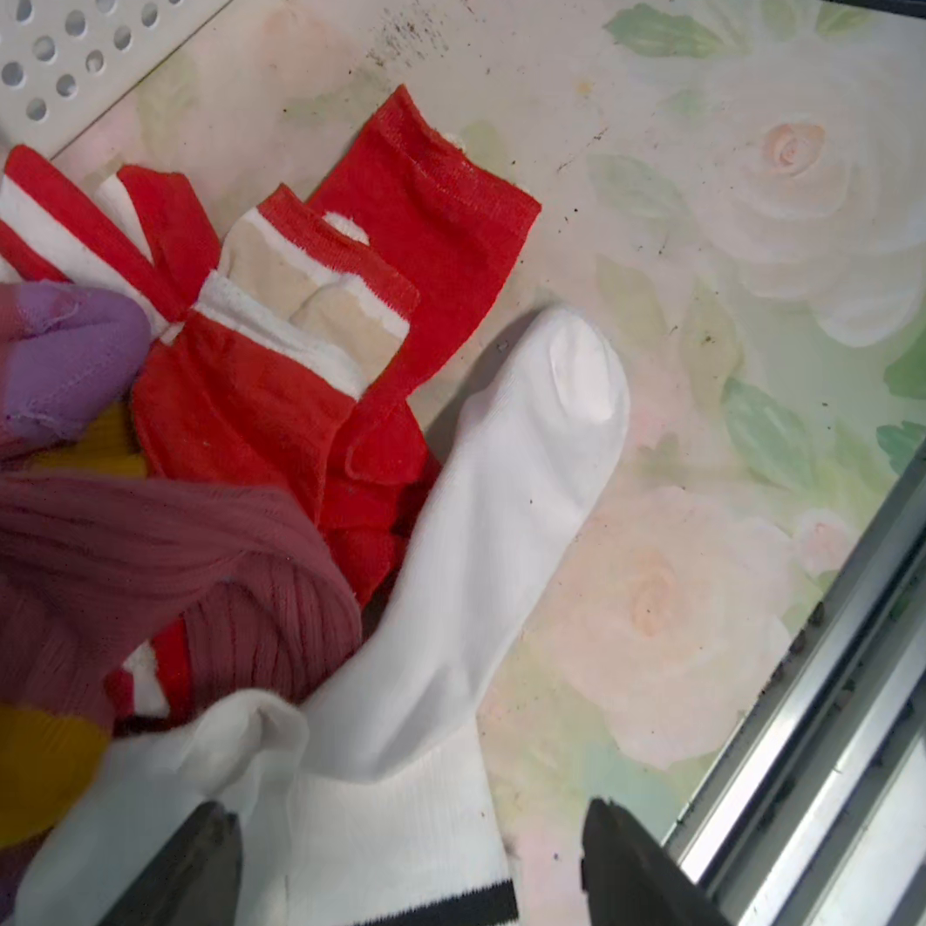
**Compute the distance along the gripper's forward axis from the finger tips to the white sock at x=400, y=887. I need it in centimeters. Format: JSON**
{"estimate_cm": 4.3}

